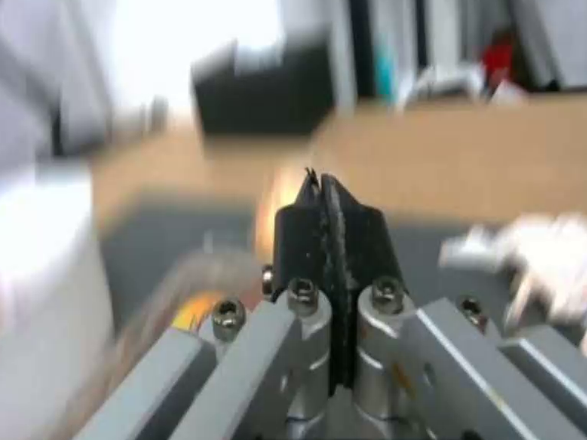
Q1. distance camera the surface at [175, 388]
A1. Approx. 70 millimeters.

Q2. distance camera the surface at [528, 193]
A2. Approx. 337 millimeters.

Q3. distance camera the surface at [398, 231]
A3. Approx. 337 millimeters.

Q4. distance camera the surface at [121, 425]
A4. Approx. 62 millimeters.

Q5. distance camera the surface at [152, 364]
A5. Approx. 73 millimeters.

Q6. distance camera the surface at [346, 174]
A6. Approx. 437 millimeters.

